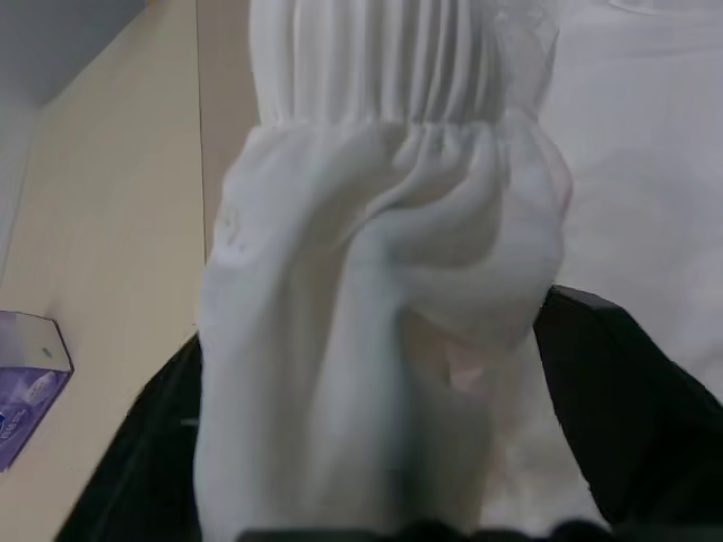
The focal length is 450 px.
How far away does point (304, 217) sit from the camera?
67 millimetres

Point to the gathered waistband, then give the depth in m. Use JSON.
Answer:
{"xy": [379, 68], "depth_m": 0.071}

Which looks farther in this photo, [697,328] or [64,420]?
[64,420]

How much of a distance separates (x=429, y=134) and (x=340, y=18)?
0.023 meters

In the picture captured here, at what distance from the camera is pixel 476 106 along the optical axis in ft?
0.262

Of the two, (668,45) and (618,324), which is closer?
(618,324)

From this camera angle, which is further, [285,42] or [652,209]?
[652,209]

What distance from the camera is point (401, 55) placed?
71mm

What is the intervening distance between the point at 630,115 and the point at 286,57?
0.185m

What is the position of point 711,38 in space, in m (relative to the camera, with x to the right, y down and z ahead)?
(0.152, -0.101, 0.187)

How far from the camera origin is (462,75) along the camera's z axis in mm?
77

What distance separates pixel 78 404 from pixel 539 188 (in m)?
0.423

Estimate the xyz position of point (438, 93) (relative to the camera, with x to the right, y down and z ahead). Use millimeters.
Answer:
(14, -31, 76)

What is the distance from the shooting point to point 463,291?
7.4 cm

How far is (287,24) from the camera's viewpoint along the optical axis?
0.249 ft

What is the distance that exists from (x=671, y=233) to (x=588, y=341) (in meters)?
0.132

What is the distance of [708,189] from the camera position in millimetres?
172

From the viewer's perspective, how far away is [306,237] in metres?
0.067
